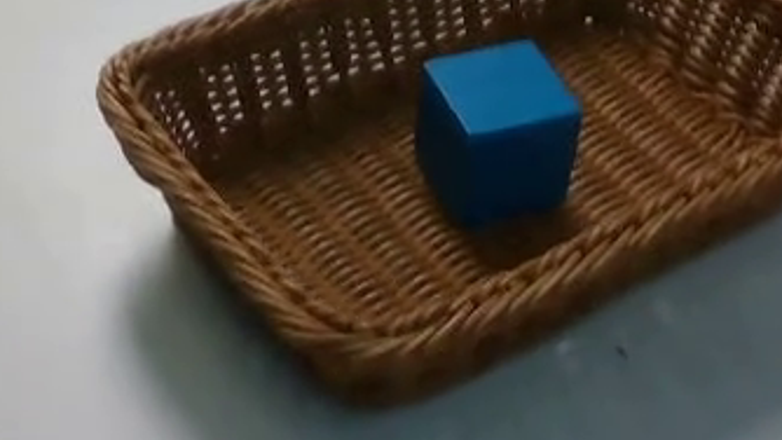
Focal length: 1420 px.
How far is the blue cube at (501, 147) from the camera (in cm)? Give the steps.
Physical size ~ 7.1 cm
Edges: (480, 49), (517, 216)
Apparent size = sqrt((517 - 480)**2 + (216 - 49)**2) = 171 px
Distance = focal length * physical size / apparent size = 1420 * 7.1 / 171 = 59.0 cm
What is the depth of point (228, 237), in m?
0.501
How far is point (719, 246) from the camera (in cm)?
61.4
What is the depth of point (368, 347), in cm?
46.8
